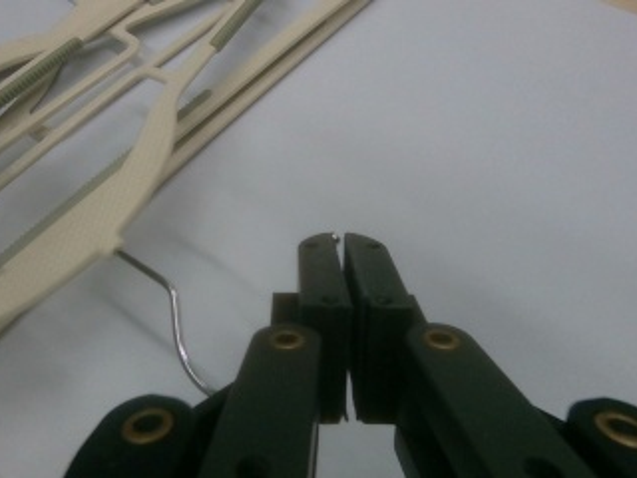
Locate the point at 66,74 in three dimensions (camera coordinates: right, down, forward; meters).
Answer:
(-0.133, -0.087, 0.221)

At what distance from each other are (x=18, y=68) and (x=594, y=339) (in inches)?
11.76

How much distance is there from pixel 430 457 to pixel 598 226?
17.4 cm

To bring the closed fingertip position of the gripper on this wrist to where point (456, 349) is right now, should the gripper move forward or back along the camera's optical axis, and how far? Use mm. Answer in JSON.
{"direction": "back", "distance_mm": 44}

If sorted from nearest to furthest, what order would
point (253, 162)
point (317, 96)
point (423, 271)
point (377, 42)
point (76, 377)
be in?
point (76, 377)
point (423, 271)
point (253, 162)
point (317, 96)
point (377, 42)

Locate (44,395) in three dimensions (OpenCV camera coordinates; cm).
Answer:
(-9.9, 5.7, 15.1)

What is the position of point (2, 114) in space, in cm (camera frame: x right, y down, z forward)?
(-15.6, -6.2, 20.6)

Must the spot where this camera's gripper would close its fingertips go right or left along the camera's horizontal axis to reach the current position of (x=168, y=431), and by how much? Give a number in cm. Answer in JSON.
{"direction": "left", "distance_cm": 2.2}

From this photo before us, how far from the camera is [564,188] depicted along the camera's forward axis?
0.204 meters

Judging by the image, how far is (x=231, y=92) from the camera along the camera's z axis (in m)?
0.217

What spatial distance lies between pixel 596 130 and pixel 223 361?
21.0cm

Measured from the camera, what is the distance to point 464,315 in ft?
0.570

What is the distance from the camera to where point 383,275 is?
0.085m

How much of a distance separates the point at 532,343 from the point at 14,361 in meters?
0.196

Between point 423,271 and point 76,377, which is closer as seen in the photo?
point 76,377

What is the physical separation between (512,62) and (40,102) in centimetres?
25.0

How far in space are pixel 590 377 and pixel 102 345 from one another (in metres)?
0.184

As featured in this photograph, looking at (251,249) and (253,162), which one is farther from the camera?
(253,162)

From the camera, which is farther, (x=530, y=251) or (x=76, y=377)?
(x=530, y=251)

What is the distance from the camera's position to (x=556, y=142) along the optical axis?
0.711ft

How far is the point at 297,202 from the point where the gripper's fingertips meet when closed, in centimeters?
8.5

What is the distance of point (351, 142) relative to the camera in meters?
0.210

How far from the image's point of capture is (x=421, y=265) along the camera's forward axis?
0.600 ft

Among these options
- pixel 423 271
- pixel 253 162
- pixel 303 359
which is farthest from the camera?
pixel 253 162

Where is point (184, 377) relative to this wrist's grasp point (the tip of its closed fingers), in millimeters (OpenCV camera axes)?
(-53, 44, 44)

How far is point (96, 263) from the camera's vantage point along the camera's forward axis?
17.5cm

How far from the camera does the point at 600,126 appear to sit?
0.730 ft
